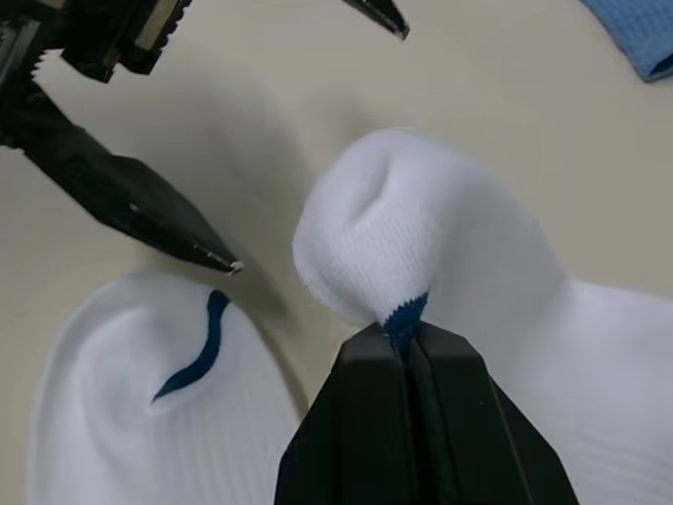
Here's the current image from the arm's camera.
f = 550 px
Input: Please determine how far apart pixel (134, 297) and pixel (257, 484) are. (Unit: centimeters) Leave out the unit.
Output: 8.3
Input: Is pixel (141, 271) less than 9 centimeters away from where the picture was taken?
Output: no
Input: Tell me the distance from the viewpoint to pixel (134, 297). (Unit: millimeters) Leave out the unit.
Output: 190
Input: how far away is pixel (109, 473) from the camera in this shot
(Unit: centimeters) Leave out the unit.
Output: 15.2
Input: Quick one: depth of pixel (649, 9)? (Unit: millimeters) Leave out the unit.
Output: 223
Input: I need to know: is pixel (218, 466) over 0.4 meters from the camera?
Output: no
